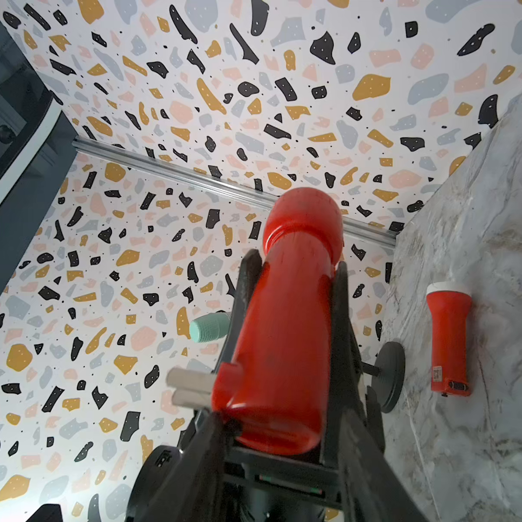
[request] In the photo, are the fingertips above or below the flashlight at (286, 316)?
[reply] In the photo, the fingertips are below the flashlight at (286, 316).
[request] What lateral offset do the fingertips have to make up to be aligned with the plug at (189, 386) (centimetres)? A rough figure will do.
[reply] Left: 3 centimetres.
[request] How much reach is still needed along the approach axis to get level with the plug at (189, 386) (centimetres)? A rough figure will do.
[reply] 1 centimetre.
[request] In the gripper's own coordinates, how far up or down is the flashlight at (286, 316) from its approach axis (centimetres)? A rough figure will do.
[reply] Go 2 centimetres up.
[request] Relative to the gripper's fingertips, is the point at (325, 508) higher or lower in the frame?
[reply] The point at (325, 508) is lower in the frame.
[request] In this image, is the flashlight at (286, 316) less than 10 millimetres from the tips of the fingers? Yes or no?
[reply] No.
